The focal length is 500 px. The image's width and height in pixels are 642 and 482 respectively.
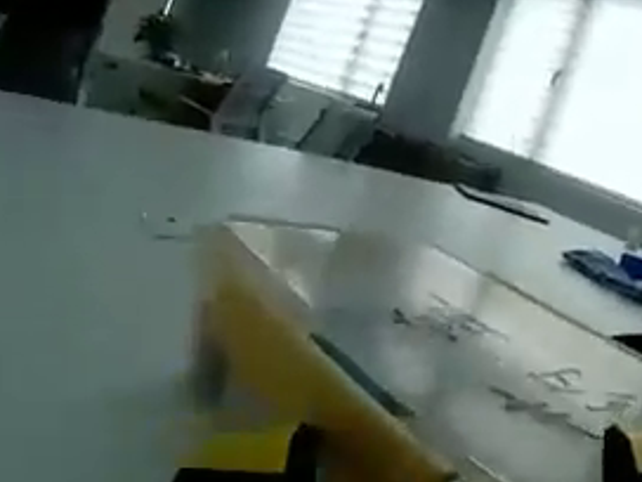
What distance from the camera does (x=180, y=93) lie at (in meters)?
3.163

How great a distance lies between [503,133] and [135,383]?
290.9 cm

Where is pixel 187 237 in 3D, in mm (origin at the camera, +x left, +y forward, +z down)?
(127, 462, -1)

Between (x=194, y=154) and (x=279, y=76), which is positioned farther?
(x=279, y=76)

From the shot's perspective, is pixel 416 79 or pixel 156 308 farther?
pixel 416 79

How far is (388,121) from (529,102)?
1117mm

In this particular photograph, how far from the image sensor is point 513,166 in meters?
2.736

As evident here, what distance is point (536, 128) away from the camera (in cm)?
262.5

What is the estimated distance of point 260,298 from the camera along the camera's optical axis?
0.175 metres

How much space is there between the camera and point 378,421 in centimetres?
11.9

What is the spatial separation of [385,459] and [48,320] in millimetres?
231

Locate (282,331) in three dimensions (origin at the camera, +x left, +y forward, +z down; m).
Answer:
(0.013, 0.159, 0.029)

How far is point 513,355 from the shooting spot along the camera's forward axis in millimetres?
163

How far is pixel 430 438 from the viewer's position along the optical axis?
11.4cm

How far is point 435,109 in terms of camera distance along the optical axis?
3181 millimetres

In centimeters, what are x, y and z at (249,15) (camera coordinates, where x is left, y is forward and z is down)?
(96.0, 536.8, -253.3)

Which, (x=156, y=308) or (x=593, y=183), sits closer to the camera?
(x=156, y=308)

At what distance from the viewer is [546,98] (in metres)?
2.587

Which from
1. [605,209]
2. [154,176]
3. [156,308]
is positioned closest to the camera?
[156,308]

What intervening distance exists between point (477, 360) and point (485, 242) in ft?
2.452

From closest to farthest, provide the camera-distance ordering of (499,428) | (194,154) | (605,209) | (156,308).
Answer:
(499,428) → (156,308) → (194,154) → (605,209)

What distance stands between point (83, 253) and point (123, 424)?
0.600 ft

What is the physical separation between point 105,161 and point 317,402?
564 millimetres
